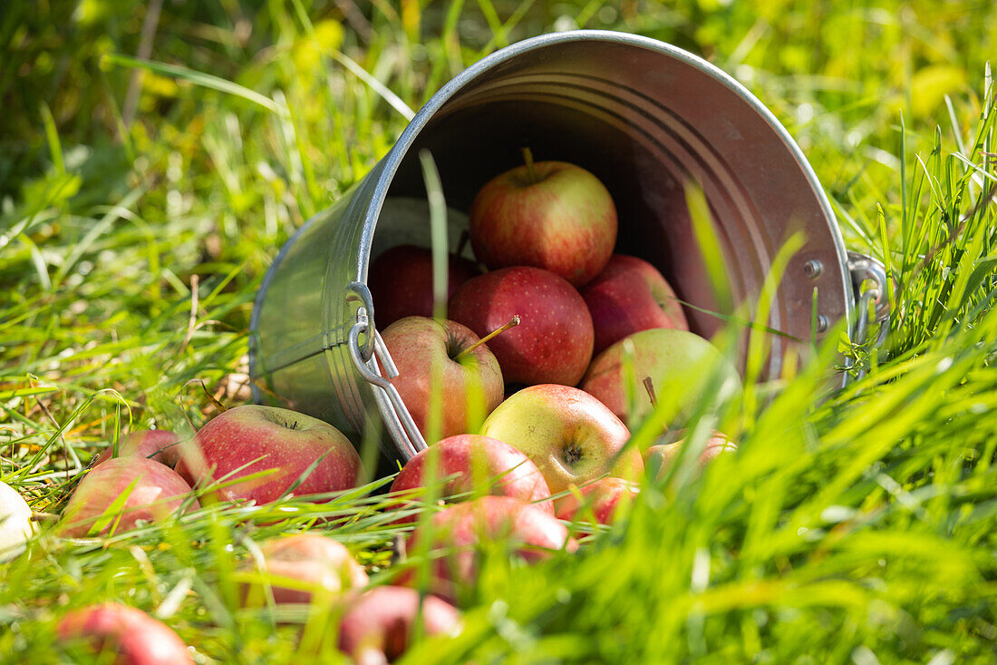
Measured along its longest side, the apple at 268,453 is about eight centimetres.
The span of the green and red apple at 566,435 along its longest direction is seven centimetres.
